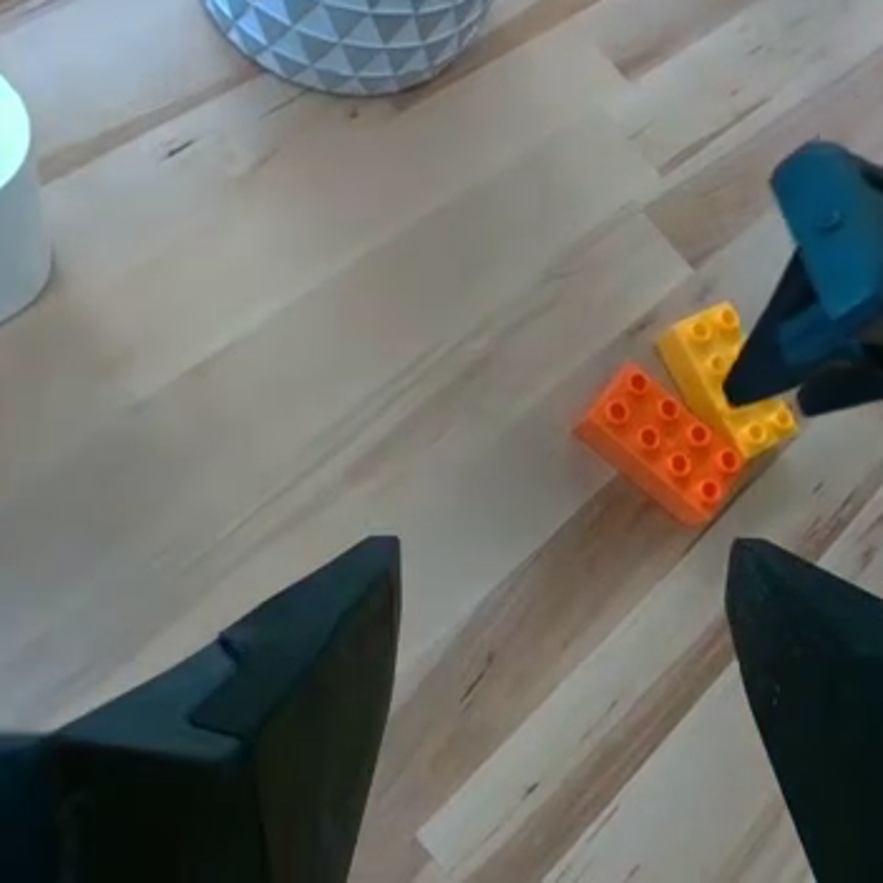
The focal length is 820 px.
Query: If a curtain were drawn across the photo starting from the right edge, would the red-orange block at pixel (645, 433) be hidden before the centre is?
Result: Yes
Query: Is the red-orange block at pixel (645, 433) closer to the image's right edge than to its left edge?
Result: Yes
